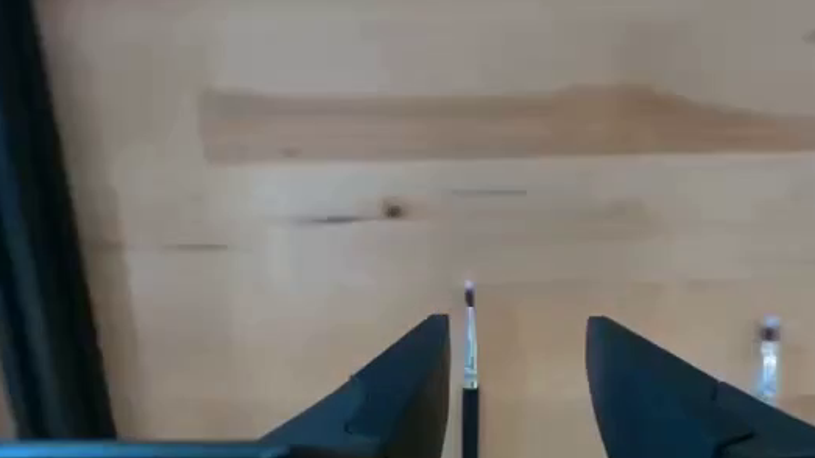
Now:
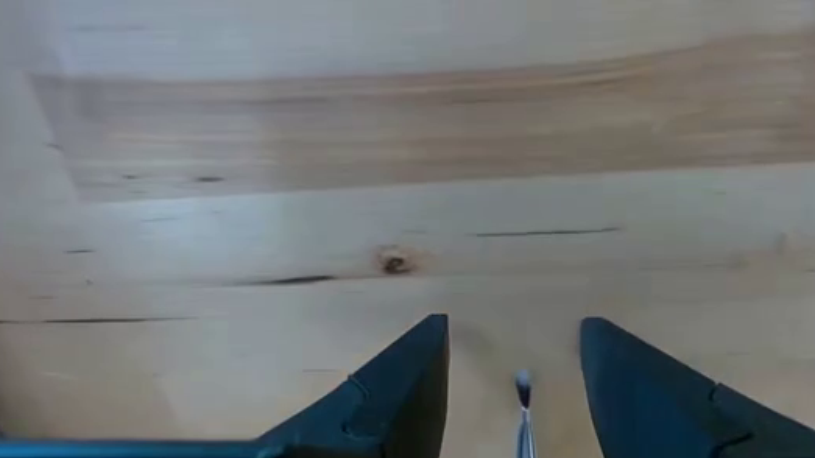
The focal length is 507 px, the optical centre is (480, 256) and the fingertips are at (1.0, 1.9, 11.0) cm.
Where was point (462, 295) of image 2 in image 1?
[436, 231]
